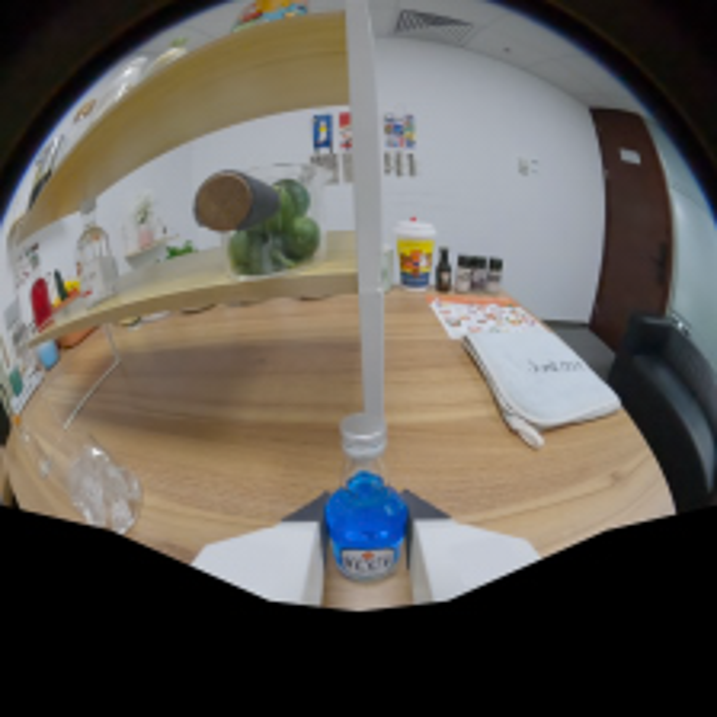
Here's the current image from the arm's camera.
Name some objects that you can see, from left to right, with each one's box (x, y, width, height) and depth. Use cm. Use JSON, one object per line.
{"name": "wooden shelf", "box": [29, 234, 329, 112], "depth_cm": 14.3}
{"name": "dark cylindrical container", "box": [195, 170, 83, 60], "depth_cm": 6.4}
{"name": "clear glass", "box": [221, 163, 109, 115], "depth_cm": 12.3}
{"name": "green fruit", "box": [227, 230, 23, 42], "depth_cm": 11.8}
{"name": "green fruit", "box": [275, 179, 35, 39], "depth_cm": 11.4}
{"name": "green fruit", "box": [282, 218, 38, 41], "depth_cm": 12.7}
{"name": "dark glass bottle", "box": [435, 246, 16, 45], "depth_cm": 56.2}
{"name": "small spice jar", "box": [455, 256, 19, 38], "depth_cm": 56.2}
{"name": "white fabric pouch", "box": [464, 326, 157, 122], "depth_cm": 26.9}
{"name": "small spice jar", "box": [471, 256, 16, 35], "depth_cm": 56.0}
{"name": "small spice jar", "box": [487, 256, 16, 38], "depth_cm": 55.3}

